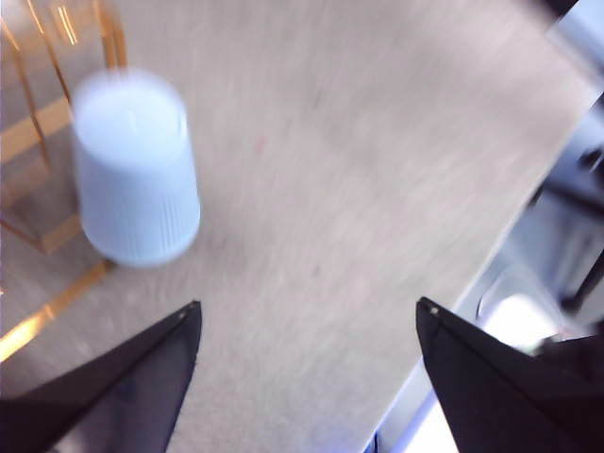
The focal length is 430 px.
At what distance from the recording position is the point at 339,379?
0.38 meters

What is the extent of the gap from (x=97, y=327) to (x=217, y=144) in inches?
7.47

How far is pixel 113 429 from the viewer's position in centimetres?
8.4

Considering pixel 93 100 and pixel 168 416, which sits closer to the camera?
pixel 168 416

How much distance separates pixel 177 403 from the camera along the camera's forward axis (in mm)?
113

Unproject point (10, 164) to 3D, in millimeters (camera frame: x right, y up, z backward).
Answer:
(-241, 51, -348)

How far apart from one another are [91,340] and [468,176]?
0.41 meters

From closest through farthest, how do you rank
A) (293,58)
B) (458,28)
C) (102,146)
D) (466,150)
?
(102,146) → (293,58) → (466,150) → (458,28)

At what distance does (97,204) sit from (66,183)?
0.396 ft

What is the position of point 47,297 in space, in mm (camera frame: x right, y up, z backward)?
(-198, -54, -327)

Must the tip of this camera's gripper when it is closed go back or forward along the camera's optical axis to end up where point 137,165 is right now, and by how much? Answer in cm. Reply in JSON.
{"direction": "forward", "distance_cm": 9.5}

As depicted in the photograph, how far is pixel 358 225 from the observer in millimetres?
430

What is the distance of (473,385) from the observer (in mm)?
97

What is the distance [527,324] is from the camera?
1.510ft

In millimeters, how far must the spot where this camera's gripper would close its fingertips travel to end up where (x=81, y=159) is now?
174

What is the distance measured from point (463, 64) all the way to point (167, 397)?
55.9 cm

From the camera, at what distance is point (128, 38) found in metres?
0.42

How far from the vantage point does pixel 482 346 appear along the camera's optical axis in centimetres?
9.7

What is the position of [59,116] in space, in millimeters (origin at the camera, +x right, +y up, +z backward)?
(-215, 96, -373)

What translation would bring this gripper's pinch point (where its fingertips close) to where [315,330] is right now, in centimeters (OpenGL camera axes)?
(0.6, -6.6, -25.0)

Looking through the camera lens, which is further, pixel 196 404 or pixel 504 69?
pixel 504 69

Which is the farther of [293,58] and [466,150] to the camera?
[466,150]

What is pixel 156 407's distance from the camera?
10.0cm

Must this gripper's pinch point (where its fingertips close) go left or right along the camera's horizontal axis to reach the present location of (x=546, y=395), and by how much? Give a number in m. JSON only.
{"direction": "right", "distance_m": 0.042}

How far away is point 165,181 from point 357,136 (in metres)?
0.27

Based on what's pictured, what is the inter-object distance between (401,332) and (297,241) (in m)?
0.13

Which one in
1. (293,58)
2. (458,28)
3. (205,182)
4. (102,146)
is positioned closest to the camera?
(102,146)
